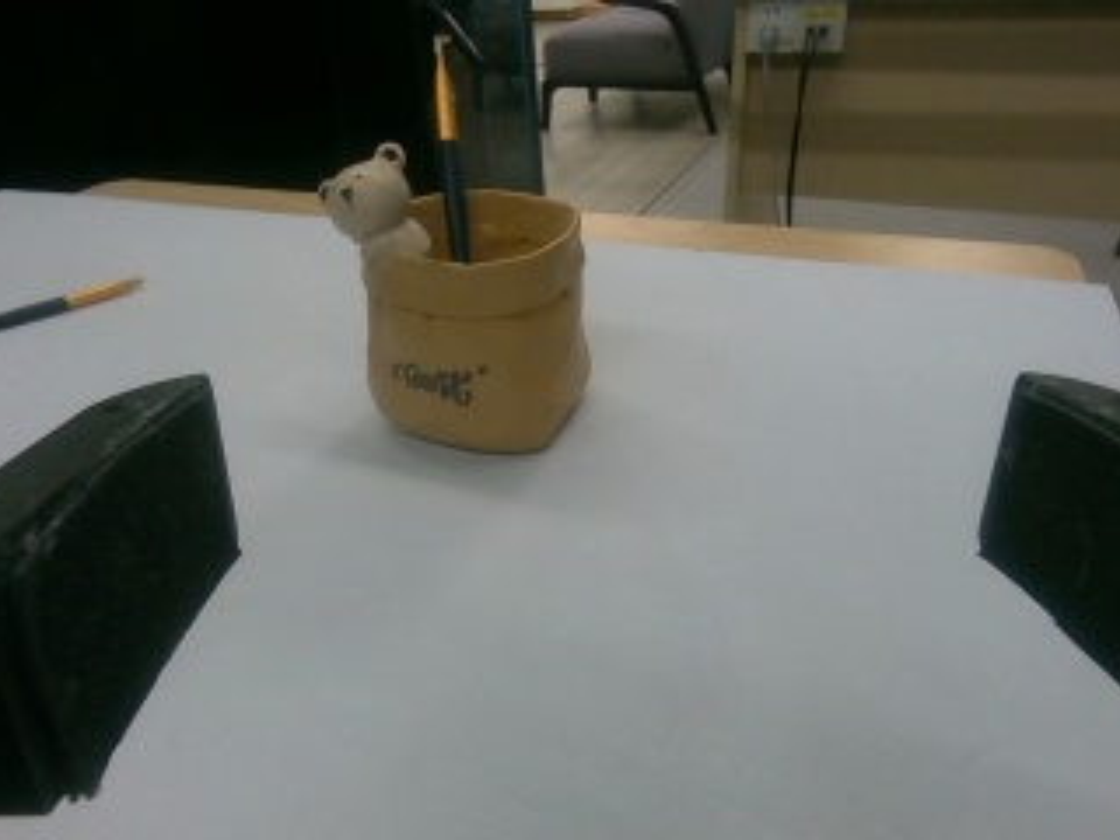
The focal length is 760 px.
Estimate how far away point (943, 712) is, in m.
0.180
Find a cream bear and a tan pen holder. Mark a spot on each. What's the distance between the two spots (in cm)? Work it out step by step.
Cream bear: pixel (365, 197), depth ≈ 24.3 cm
Tan pen holder: pixel (477, 351), depth ≈ 25.7 cm
Offset across the image ≈ 5.9 cm
Depth offset = 25.7 − 24.3 = 1.4 cm
Distance = √(offset across the image² + depth offset²) = √(5.9² + 1.4²) = 6.1 cm
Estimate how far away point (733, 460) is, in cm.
27.0
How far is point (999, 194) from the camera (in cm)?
138.2
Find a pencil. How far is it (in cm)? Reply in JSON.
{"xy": [103, 292], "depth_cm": 43.0}
